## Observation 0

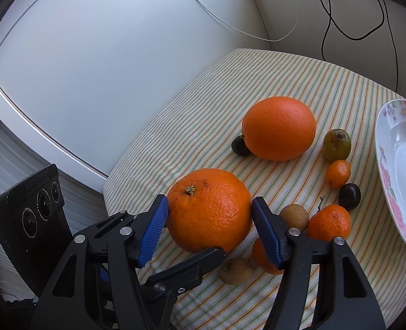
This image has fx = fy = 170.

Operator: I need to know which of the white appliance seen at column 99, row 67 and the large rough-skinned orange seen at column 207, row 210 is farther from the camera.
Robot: white appliance
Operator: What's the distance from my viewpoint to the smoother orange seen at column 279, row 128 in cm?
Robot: 12.7
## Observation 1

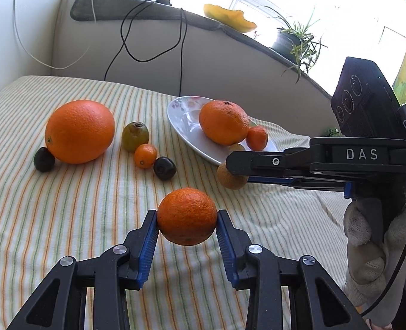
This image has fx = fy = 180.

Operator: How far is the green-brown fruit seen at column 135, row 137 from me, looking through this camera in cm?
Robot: 18.7
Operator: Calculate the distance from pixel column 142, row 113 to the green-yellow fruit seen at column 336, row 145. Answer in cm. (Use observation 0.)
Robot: 33.1
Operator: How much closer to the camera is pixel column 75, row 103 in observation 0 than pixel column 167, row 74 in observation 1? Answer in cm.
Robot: 27.2
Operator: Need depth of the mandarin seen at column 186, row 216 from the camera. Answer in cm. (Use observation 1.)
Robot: 10.0
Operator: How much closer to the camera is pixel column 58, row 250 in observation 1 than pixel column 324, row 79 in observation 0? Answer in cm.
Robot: 8.2
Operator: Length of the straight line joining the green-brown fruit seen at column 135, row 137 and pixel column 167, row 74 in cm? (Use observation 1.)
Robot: 38.5
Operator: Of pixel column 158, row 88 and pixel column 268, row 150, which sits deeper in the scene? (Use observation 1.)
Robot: pixel column 158, row 88
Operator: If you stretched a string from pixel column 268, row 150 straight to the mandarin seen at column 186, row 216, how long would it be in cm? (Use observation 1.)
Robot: 21.6
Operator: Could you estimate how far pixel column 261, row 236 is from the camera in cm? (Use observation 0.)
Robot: 9.0
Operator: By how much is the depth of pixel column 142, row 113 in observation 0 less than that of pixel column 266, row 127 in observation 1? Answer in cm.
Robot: 10.2
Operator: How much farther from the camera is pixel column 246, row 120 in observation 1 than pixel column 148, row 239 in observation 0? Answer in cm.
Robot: 17.1
